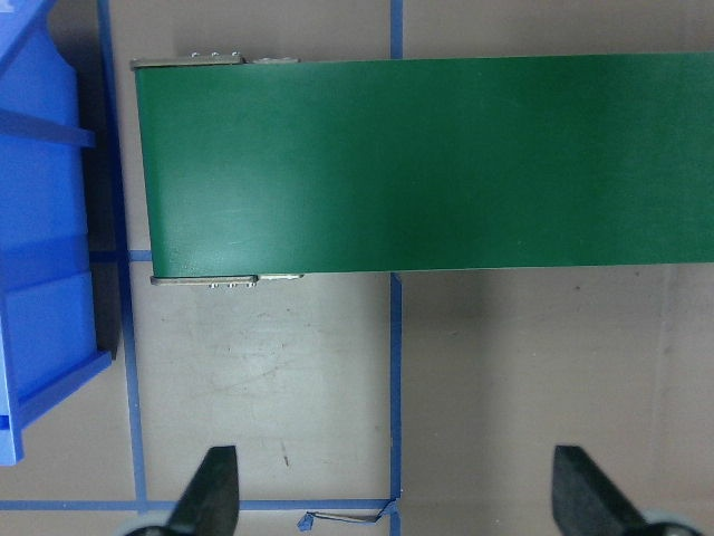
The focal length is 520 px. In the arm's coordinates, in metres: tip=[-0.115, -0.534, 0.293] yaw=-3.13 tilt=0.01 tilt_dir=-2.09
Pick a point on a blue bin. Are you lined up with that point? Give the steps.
Blue bin: pixel (50, 356)
Going straight down, the gripper lands at: (375, 299)
Gap right in the image ≈ -0.246 m
Gap up in the image ≈ -0.027 m
Image right, in the arm's axes = (cos(yaw), sin(yaw)) = (cos(-3.13), sin(-3.13)) = (-1.000, -0.012)
Image up, in the arm's axes = (-sin(yaw), cos(yaw)) = (0.012, -1.000)
Move = gap right · image right + gap up · image up = -0.246 · (-1.000, -0.012) + (-0.027) · (0.012, -1.000) = (0.246, 0.030) m
Target = tip + move = (-0.115, -0.534) + (0.246, 0.030) = (0.131, -0.504) m
Distance to move = √(0.246² + 0.030²) = 0.248 m
Lined up (within 0.02 m)? 0.248 ≥ 0.02, so no
